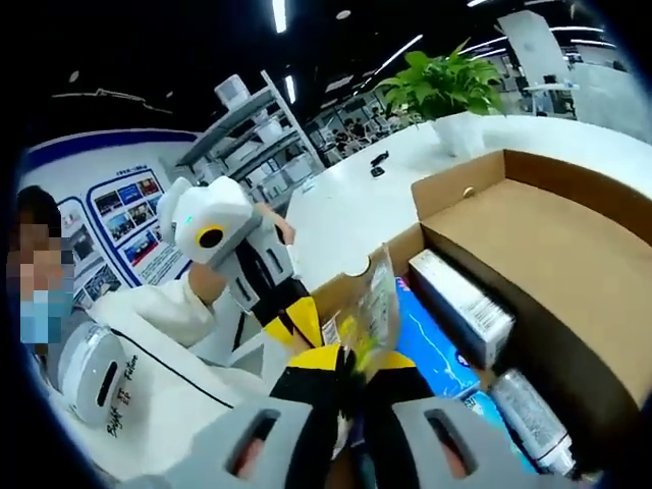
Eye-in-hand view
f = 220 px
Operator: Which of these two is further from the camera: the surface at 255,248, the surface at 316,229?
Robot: surface at 316,229
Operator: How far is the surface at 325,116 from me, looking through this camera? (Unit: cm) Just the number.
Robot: 468.2
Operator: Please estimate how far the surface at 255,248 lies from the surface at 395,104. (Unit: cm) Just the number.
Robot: 59.3
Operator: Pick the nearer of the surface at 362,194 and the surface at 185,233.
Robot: surface at 185,233
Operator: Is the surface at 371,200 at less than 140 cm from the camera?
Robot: Yes
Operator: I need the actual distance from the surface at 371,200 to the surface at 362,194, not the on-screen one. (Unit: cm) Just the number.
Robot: 9.3
